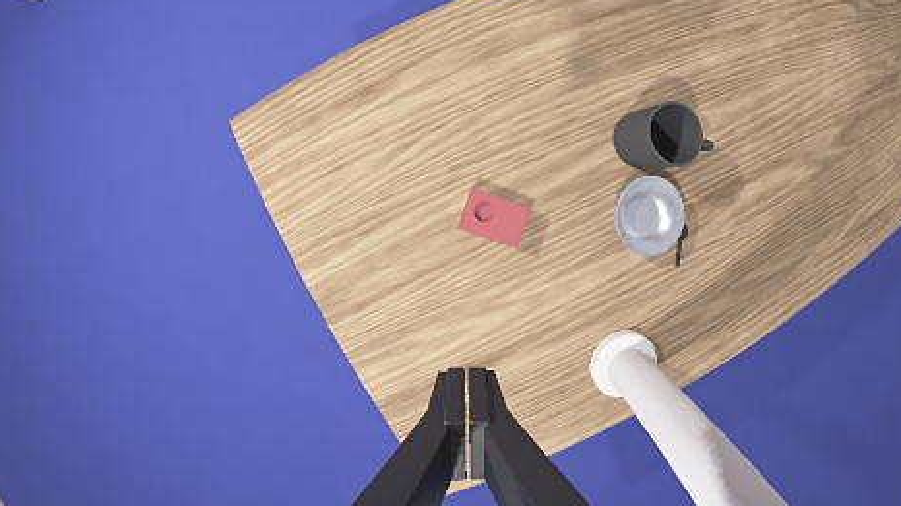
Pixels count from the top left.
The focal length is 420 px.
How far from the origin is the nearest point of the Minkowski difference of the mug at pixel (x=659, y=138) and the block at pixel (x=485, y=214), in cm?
approx. 12.9 centimeters
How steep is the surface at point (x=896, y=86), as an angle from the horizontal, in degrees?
approx. 0 degrees
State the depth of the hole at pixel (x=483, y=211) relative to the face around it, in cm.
approx. 0.8 centimeters
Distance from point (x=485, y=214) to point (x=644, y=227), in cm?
approx. 19.9 centimeters
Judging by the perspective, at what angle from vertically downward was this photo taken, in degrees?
approx. 10 degrees
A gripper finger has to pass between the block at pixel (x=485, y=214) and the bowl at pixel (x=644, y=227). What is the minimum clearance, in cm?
approx. 9.7 centimeters
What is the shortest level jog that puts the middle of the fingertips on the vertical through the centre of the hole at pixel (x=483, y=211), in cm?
approx. 4.9 centimeters
